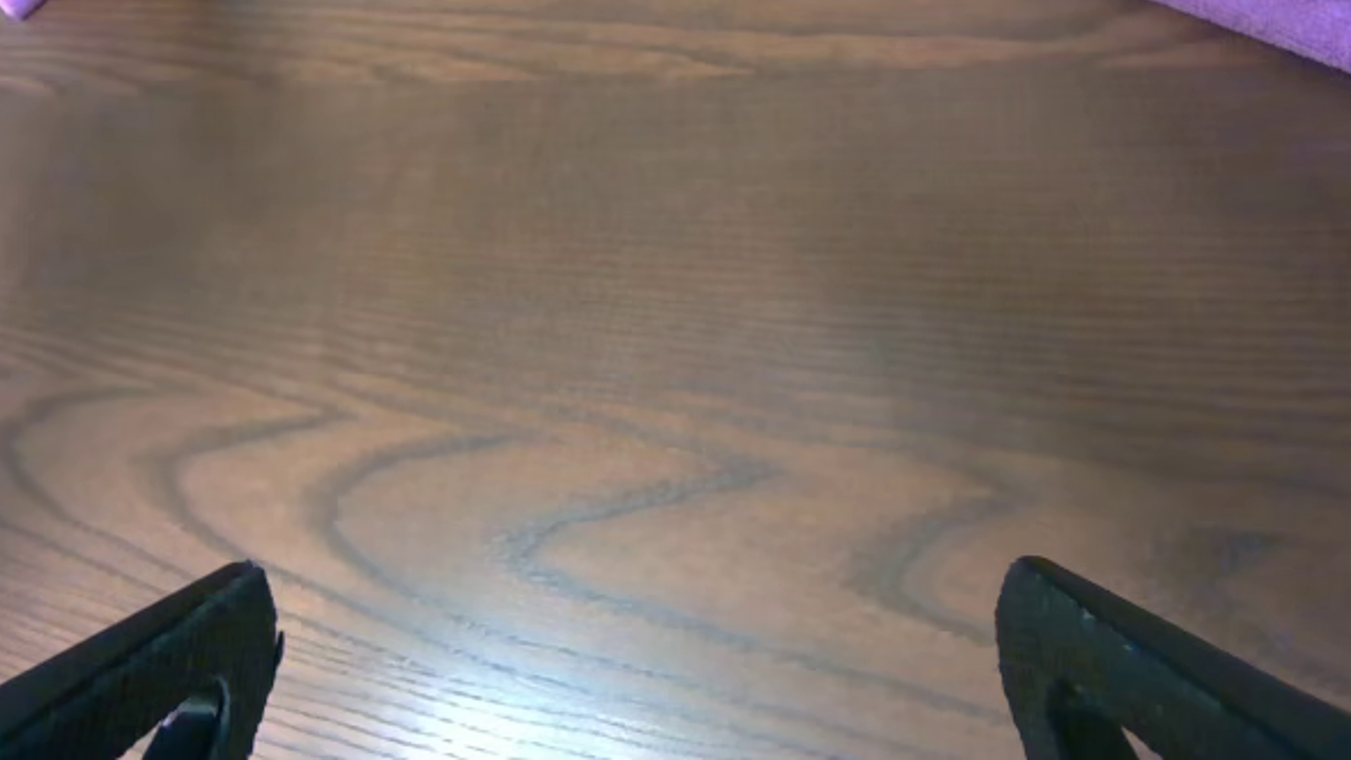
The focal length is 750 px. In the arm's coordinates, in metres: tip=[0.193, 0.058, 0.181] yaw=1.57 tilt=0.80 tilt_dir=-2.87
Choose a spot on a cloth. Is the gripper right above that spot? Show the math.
Cloth: at (1299, 10)
Going straight down, the gripper lands at: (769, 611)
Offset right in the picture ≈ 0.201 m
Offset up in the picture ≈ 0.204 m
Picture right, in the arm's axes = (cos(yaw), sin(yaw)) = (cos(1.57), sin(1.57)) = (0.001, 1.000)
Picture up, in the arm's axes = (-sin(yaw), cos(yaw)) = (-1.000, 0.001)
Move = offset right * picture right + offset up * picture up = 0.201 * (0.001, 1.000) + 0.204 * (-1.000, 0.001) = (-0.204, 0.201) m
Goal = tip + move = (0.193, 0.058) + (-0.204, 0.201) = (-0.011, 0.259) m
Length of the move = sqrt((-0.204)^2 + 0.201^2) = 0.286 m
Lined up (within 0.02 m)? 0.286 >= 0.02, so no
